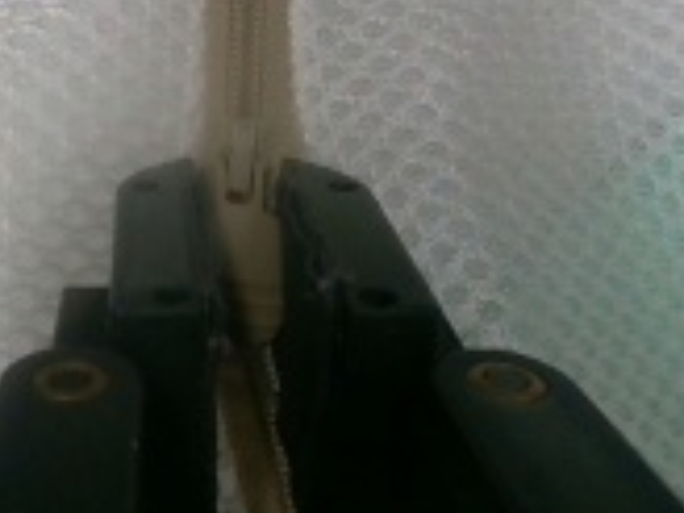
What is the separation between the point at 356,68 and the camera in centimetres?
12.6

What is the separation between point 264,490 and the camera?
0.093m

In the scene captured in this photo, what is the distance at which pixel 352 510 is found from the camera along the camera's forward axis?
0.079 metres

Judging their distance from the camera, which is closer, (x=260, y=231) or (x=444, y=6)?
(x=260, y=231)

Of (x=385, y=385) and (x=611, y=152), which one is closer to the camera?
(x=385, y=385)

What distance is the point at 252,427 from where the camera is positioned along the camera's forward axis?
9.4 centimetres

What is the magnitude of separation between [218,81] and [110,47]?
0.065 feet

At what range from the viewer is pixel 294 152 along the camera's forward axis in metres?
0.107

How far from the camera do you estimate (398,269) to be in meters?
0.079

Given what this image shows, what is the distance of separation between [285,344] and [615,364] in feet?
0.206

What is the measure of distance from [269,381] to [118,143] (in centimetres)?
4.1

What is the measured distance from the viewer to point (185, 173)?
9.6 cm

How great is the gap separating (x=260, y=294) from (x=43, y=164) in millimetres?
40

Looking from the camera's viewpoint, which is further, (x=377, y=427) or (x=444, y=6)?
(x=444, y=6)

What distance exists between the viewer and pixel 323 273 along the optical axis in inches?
3.12

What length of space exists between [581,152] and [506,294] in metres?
0.023

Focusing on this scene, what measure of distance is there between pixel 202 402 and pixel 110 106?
0.180ft

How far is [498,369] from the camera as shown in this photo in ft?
0.242

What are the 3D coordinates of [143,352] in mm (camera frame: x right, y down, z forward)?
(-16, 8, 72)

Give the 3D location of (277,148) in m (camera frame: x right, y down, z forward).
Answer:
(-0.008, -0.013, 0.106)

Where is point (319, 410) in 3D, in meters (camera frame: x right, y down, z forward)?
(-0.002, 0.013, 0.077)

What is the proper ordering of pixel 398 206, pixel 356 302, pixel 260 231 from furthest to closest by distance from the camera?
1. pixel 398 206
2. pixel 260 231
3. pixel 356 302

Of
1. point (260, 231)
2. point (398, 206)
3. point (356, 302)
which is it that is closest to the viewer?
point (356, 302)
